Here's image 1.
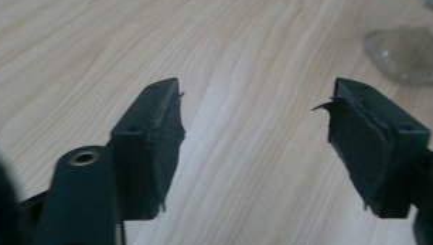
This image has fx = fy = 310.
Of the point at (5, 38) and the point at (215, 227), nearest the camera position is the point at (215, 227).
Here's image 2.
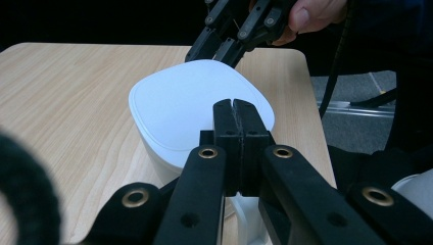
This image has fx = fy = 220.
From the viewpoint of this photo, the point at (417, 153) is 31.8 cm away.
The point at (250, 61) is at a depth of 38.6 cm.
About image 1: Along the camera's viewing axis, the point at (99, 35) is 28.2 cm out.
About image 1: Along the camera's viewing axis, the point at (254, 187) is 19.0 cm out.
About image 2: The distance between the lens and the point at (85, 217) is 20.6 cm.
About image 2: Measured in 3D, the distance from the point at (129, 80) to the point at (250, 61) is 20.5 cm.
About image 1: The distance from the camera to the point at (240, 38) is 27.1 cm.
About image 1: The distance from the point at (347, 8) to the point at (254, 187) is 21.0 cm.
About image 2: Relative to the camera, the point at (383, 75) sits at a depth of 140.5 cm.
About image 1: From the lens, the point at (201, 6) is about 30.2 cm away.
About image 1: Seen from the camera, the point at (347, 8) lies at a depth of 28.9 cm.
